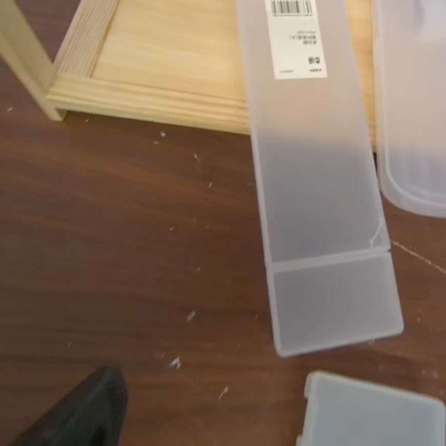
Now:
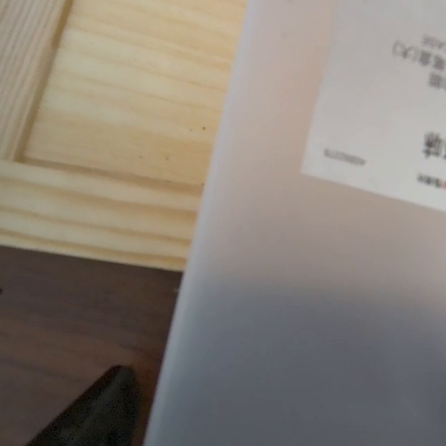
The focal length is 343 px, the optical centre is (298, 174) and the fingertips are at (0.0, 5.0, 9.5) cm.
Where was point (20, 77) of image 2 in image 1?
[91, 50]
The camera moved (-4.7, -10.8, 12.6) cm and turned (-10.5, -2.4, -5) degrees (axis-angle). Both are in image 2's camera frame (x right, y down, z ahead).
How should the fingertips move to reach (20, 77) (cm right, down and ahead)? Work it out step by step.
Match in image 1: (91, 50)
Lens distortion: small, but non-square pixels can throw off triangulation
Depth ~ 9.9 cm
Right of the camera ~ -8.0 cm
Down from the camera ~ -2.6 cm
From the fingertips = (right, down, depth) - fingertips = (-8.0, -2.6, 9.9) - (0.0, 5.0, 9.5) = (-8.0, -7.6, 0.4) cm
Would the fingertips close on that exact spot? no
